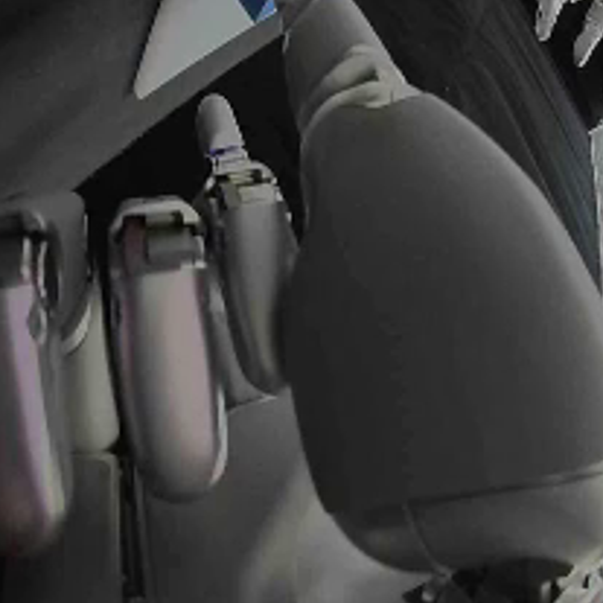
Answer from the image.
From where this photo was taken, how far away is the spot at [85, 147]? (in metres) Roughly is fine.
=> Approx. 0.20 m
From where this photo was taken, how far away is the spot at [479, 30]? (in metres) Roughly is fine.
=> Approx. 1.54 m
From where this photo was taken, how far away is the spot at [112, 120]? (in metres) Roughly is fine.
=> Approx. 0.20 m
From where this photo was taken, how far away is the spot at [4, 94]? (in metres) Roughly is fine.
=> Approx. 0.11 m
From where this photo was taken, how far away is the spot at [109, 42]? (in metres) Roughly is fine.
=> Approx. 0.14 m
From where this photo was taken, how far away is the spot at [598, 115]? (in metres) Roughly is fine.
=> Approx. 2.59 m
